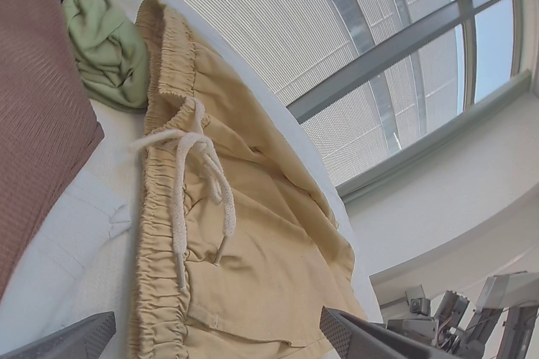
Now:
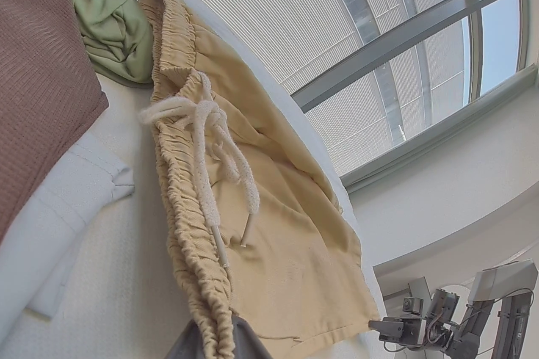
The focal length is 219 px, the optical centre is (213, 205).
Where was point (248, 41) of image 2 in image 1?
[245, 52]
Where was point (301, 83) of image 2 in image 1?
[297, 93]
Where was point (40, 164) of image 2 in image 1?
[36, 212]
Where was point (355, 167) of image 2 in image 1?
[351, 176]
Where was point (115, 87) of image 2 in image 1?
[112, 114]
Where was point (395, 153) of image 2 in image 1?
[390, 161]
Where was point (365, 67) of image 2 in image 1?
[361, 77]
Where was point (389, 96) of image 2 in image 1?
[384, 104]
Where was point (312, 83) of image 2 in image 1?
[308, 93]
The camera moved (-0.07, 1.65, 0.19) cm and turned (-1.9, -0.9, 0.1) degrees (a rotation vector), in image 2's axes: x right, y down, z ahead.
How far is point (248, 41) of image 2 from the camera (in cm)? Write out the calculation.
In image 1: (245, 52)
Lens distortion: too large to triangulate
Depth ≈ 103.5 cm
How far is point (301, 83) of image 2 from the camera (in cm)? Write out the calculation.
In image 1: (297, 93)
Lens distortion: too large to triangulate
Depth ≈ 125.6 cm
